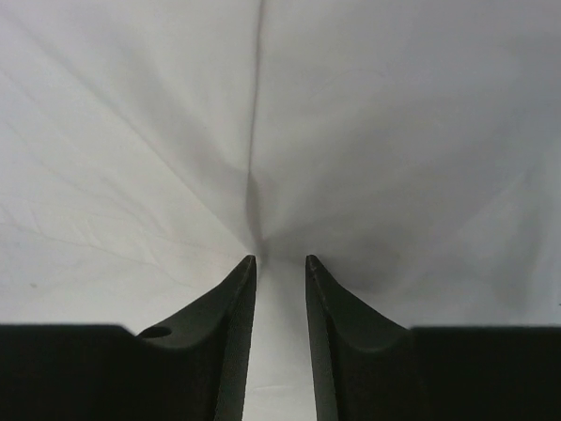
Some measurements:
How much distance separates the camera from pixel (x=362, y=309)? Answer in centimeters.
Around 9.0 centimeters.
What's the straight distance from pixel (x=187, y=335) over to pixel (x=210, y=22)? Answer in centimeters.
Around 10.5 centimeters.
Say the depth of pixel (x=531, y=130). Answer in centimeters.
Around 10.9 centimeters.
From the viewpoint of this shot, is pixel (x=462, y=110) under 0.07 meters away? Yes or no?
No.
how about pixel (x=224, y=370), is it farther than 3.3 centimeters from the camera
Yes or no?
Yes.
